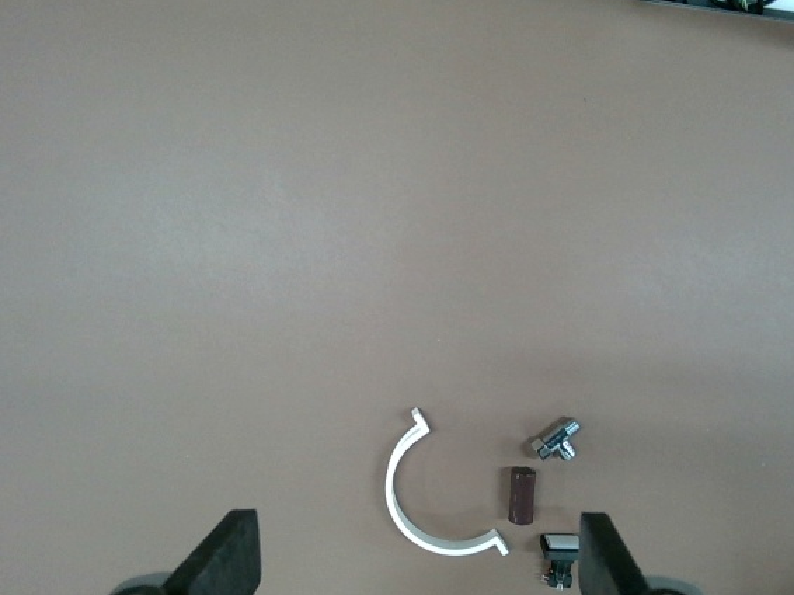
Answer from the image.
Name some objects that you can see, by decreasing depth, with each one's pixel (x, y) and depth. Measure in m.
- black plastic part: [559, 574], 0.641 m
- black plastic part: [561, 555], 0.631 m
- white curved plastic piece: [420, 538], 0.630 m
- dark brown cylinder: [521, 510], 0.629 m

